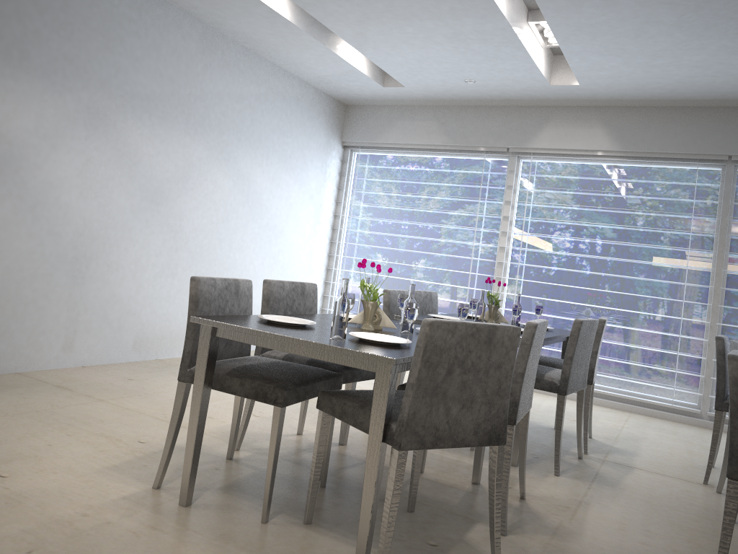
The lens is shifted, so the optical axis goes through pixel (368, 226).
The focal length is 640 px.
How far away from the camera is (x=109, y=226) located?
163 inches

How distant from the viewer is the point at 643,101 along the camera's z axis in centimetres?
519

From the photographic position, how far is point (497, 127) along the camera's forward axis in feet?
19.3

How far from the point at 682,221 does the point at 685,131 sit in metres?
0.73

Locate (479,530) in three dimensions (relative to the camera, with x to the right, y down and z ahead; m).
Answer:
(0.40, 1.09, 2.28)

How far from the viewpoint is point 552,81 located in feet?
16.7

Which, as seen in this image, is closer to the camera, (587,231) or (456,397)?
(456,397)

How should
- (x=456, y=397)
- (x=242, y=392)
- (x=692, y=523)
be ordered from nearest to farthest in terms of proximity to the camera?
1. (x=456, y=397)
2. (x=242, y=392)
3. (x=692, y=523)

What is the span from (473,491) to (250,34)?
3.64 meters

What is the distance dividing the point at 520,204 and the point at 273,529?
4.34m

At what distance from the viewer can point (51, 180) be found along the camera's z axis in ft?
12.3

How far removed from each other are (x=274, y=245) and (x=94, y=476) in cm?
356

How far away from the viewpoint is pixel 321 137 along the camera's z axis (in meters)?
6.29

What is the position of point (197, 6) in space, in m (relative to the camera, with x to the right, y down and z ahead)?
(-1.19, -1.53, 4.43)

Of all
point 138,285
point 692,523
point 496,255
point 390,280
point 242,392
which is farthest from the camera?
point 390,280

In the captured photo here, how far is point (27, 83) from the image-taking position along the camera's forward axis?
3574 millimetres

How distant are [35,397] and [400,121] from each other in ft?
13.7

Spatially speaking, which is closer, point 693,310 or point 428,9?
point 428,9

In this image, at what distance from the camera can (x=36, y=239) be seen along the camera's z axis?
3.71m

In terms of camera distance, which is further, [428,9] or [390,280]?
[390,280]

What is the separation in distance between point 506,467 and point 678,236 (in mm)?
3663

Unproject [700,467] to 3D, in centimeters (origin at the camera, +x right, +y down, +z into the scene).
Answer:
(188, 137, 361)

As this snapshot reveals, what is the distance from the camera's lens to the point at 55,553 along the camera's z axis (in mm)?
1729
